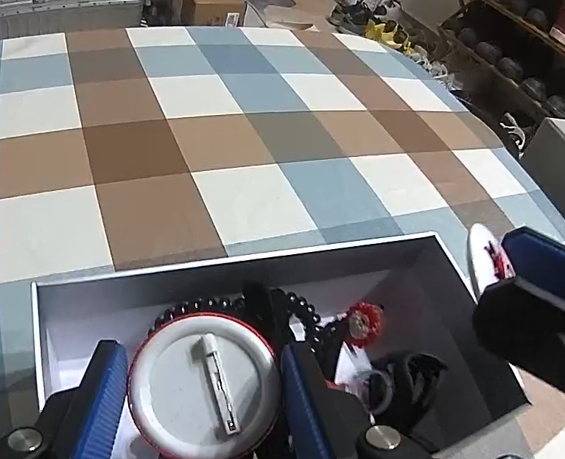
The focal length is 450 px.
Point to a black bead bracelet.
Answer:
(294, 303)

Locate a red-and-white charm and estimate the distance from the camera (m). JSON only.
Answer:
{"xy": [364, 320], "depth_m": 0.229}

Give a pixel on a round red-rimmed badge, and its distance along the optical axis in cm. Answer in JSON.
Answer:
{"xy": [202, 390], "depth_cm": 11.3}

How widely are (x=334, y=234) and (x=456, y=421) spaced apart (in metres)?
0.139

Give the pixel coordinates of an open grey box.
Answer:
(240, 255)

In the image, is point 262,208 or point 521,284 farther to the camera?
point 262,208

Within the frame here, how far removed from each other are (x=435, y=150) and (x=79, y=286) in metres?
0.344

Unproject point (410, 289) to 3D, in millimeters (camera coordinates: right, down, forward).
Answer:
(67, 30, 228)

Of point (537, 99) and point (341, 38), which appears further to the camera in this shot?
point (537, 99)

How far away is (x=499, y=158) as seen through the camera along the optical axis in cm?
43.4

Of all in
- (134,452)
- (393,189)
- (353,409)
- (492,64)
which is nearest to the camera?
(353,409)

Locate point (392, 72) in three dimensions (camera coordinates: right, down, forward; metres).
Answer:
(0.134, -0.181, 0.499)

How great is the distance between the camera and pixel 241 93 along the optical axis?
1.233 feet

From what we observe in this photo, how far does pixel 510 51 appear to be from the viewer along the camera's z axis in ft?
4.508

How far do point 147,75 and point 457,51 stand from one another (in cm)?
153.0

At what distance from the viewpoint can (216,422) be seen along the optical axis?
0.109m

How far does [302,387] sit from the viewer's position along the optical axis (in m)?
0.099

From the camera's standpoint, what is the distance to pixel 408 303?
0.754ft

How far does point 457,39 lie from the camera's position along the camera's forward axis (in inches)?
59.01

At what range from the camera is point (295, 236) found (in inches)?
10.92

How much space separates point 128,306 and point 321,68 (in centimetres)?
36.1
